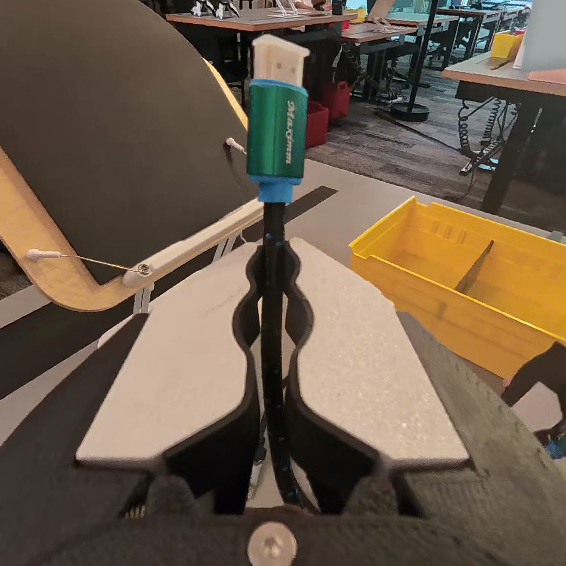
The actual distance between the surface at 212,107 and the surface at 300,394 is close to 502 mm.
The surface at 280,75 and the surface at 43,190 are 311 mm apart.
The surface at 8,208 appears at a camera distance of 326 mm.
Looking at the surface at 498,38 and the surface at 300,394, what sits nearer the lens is the surface at 300,394.
